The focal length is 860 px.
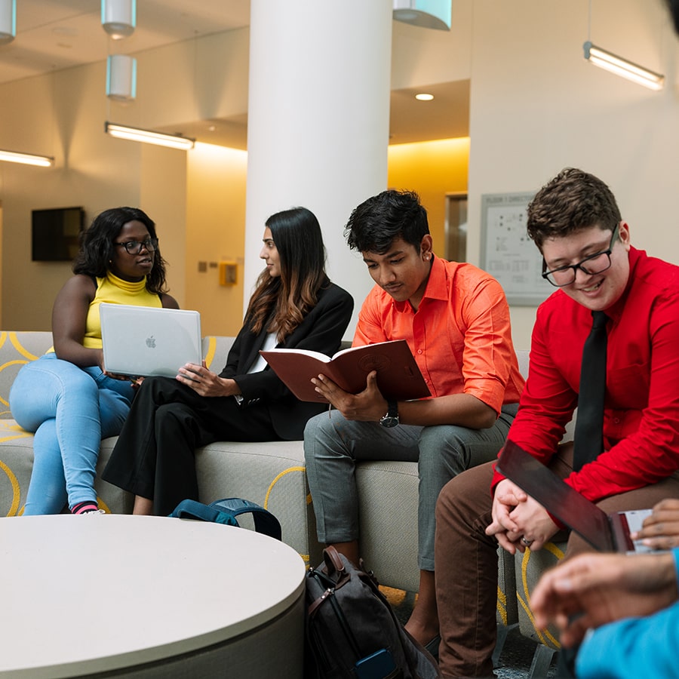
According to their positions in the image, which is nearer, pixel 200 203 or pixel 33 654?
pixel 33 654

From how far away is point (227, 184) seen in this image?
1130 cm

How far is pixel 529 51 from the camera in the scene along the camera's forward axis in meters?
7.19

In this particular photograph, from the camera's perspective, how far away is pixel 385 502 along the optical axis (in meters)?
2.65

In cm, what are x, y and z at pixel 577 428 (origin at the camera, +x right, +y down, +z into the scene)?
(56, 21, 203)

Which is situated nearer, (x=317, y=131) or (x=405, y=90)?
(x=317, y=131)

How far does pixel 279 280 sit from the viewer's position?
3373 mm

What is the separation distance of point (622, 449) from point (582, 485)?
120mm

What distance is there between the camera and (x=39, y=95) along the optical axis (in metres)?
11.3

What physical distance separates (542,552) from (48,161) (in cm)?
1011

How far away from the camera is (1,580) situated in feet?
5.15

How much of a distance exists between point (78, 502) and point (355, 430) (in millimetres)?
1060

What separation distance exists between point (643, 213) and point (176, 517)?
17.7 feet

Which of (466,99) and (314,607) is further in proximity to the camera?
(466,99)

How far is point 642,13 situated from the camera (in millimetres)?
6555

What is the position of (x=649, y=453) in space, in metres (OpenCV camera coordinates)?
(0.66, 0.24, 1.85)

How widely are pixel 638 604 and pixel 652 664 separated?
118 mm

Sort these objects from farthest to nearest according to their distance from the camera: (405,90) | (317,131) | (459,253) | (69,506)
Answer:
(459,253), (405,90), (317,131), (69,506)

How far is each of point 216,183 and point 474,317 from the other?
9044 mm

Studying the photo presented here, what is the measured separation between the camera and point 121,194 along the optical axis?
1027 cm

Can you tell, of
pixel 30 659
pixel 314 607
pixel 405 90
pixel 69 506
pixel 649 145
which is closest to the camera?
pixel 30 659

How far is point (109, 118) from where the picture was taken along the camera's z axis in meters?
10.4

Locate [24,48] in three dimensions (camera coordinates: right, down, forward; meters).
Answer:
(-3.69, -3.40, 10.09)
